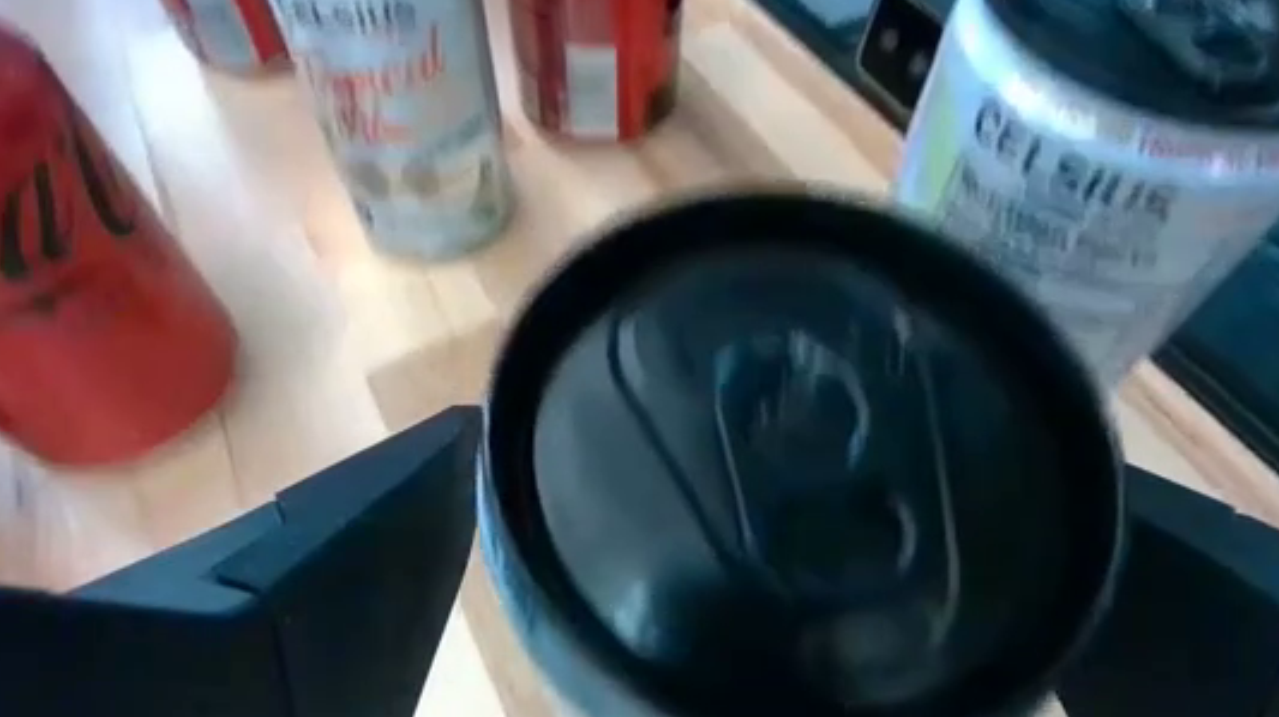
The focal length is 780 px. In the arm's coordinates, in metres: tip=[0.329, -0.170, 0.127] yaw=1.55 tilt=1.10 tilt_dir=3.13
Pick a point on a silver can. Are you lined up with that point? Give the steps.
Silver can: at (1162, 68)
Going straight down, the gripper lands at: (732, 449)
Gap right in the picture ≈ 0.056 m
Gap up in the picture ≈ 0.032 m
Picture right, in the arm's axes = (cos(yaw), sin(yaw)) = (cos(1.55), sin(1.55)) = (0.021, 1.000)
Picture up, in the arm's axes = (-sin(yaw), cos(yaw)) = (-1.000, 0.021)
Move = gap right × picture right + gap up × picture up = 0.056 × (0.021, 1.000) + 0.032 × (-1.000, 0.021) = (-0.031, 0.057) m
New position = tip + move = (0.329, -0.170) + (-0.031, 0.057) = (0.298, -0.113) m
Distance to move = √((-0.031)² + 0.057²) = 0.065 m
Lined up (within 0.02 m)? 0.065 ≥ 0.02, so no
